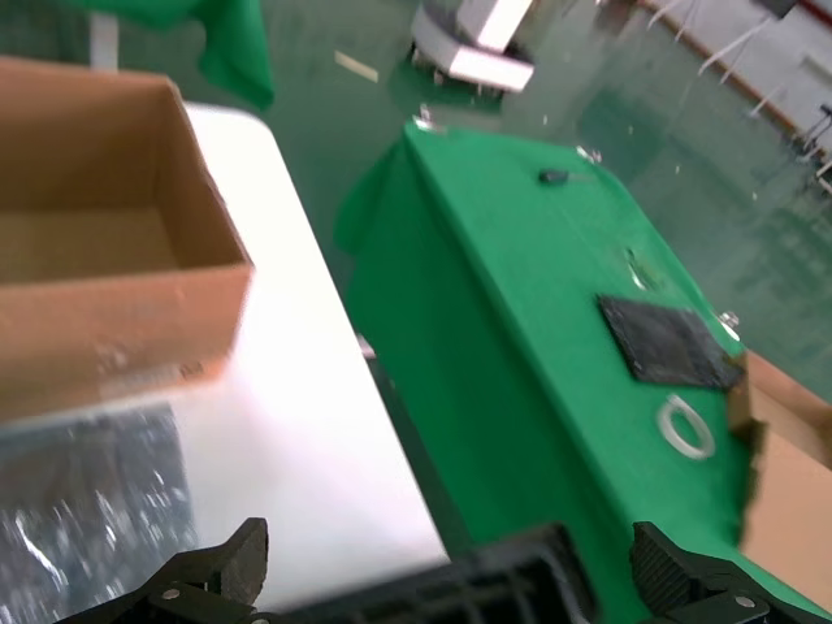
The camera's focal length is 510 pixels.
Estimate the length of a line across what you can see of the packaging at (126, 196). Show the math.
Actual size ≈ 28.4 cm
Endpoints: (126, 73), (126, 394)
Size in the image = 394 - 73 = 321 px
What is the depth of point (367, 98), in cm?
243.0
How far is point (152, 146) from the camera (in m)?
0.511
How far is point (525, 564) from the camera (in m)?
0.347
